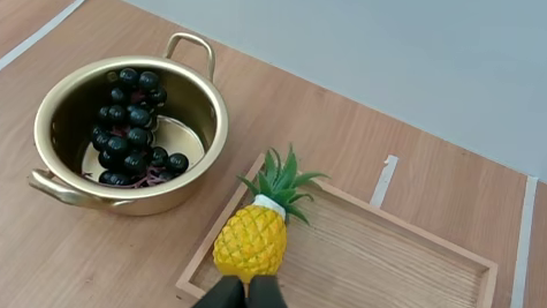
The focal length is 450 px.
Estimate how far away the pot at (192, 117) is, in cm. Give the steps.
Physical size ≈ 15.7 cm
Edge pixels: (101, 60), (154, 212)
Size in pixels = √((154 - 101)² + (212 - 60)²) = 161 px
Depth = focal length × physical size / size in pixels = 450 × 15.7 / 161 = 43.9 cm
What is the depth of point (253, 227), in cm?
36.3
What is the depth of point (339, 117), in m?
0.534
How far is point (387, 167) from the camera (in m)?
0.503
